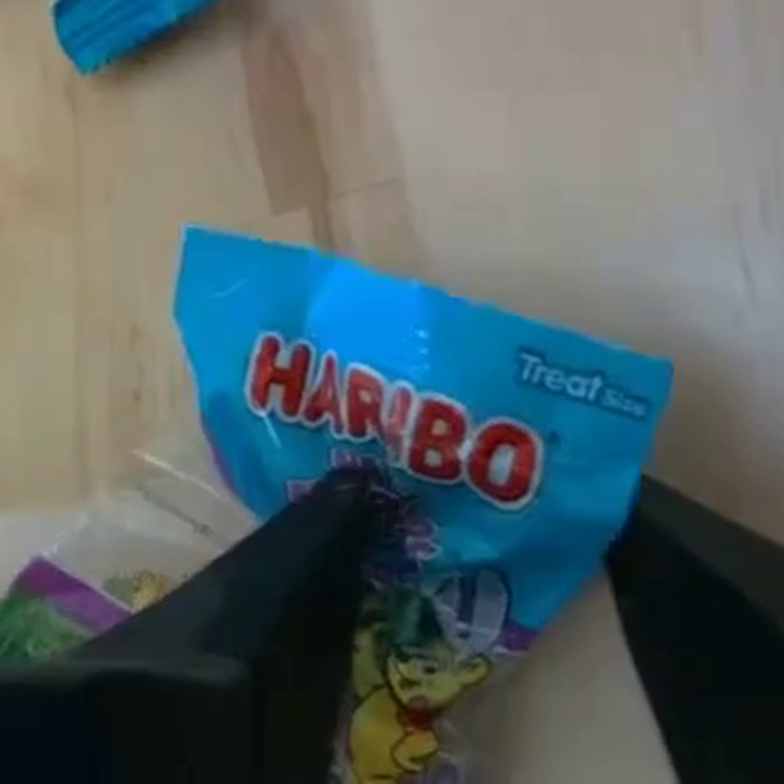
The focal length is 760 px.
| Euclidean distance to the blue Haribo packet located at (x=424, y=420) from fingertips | 2.4 centimeters |
